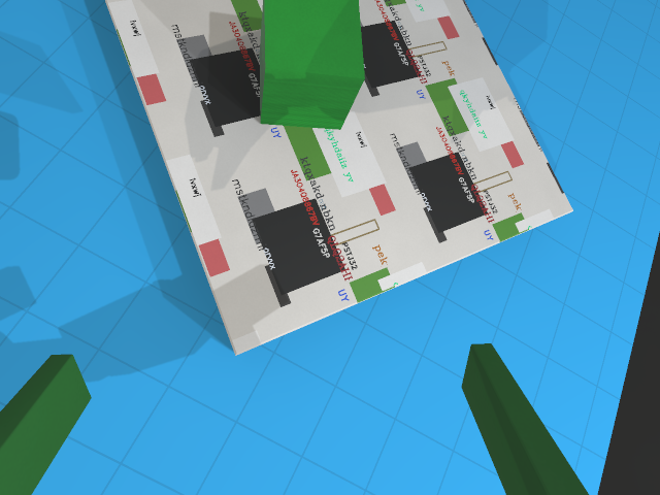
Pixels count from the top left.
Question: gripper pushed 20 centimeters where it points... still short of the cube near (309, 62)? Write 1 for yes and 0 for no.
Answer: 0

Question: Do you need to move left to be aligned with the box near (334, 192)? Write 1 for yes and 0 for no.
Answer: 0

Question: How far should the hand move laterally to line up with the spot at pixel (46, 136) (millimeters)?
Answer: 118 millimeters left

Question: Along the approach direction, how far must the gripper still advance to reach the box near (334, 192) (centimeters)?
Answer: roughly 10.2 centimeters

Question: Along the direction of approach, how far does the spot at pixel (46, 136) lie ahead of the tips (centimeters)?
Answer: roughly 12.2 centimeters

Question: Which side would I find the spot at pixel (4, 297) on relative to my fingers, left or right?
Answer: left

